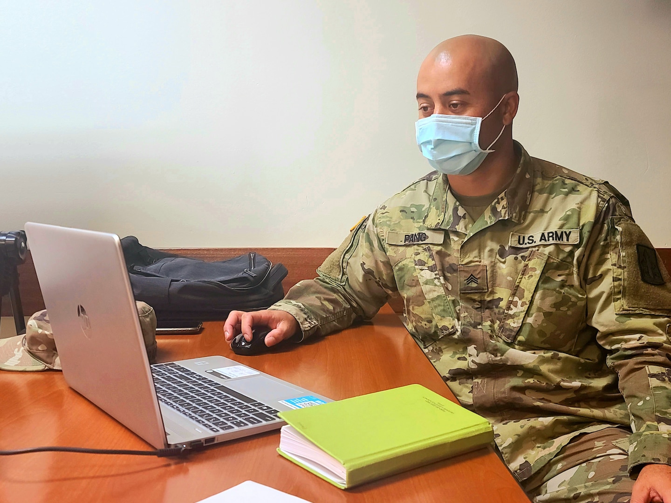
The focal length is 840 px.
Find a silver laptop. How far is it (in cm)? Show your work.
Pixel: (125, 361)
Edges: (25, 230), (251, 434)
Size in pixels = √((251 − 25)² + (434 − 230)²) = 304 px
Physical size ≈ 34.3 cm
Distance = focal length × physical size ÷ size in pixels = 840 × 34.3 ÷ 304 = 94.8 cm
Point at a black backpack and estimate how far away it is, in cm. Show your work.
Pixel: (201, 283)
Edges: (129, 276), (282, 289)
Size in pixels = √((282 − 129)² + (289 − 276)²) = 154 px
Physical size ≈ 27.4 cm
Distance = focal length × physical size ÷ size in pixels = 840 × 27.4 ÷ 154 = 149.5 cm
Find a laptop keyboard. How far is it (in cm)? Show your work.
Pixel: (207, 400)
Edges: (154, 379), (274, 420)
Size in pixels = √((274 − 154)² + (420 − 379)²) = 127 px
Physical size ≈ 15.4 cm
Distance = focal length × physical size ÷ size in pixels = 840 × 15.4 ÷ 127 = 101.9 cm
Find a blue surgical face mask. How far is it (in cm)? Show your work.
Pixel: (453, 141)
Edges: (417, 140), (495, 143)
Size in pixels = √((495 − 417)² + (143 − 140)²) = 78 px
Physical size ≈ 12.2 cm
Distance = focal length × physical size ÷ size in pixels = 840 × 12.2 ÷ 78 = 131.4 cm
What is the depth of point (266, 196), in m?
1.759
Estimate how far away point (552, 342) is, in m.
1.263
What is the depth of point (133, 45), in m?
1.722
